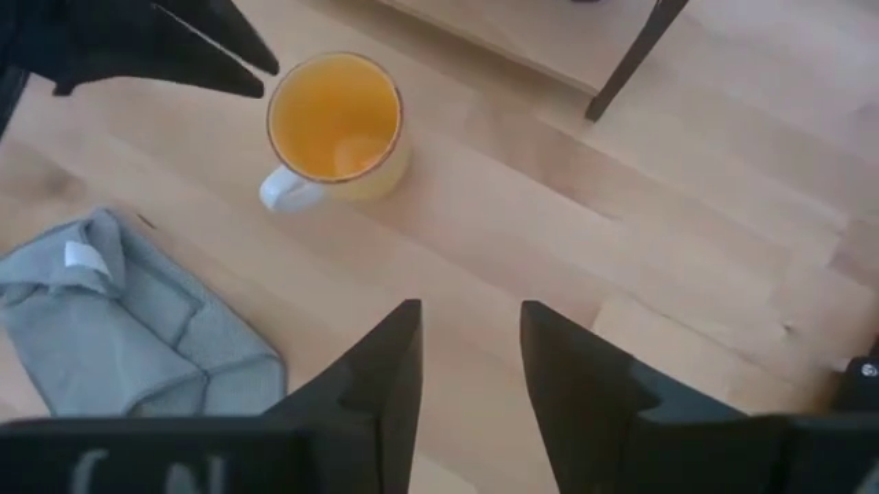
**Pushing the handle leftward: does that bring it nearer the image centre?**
no

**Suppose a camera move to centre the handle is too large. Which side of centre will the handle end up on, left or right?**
right

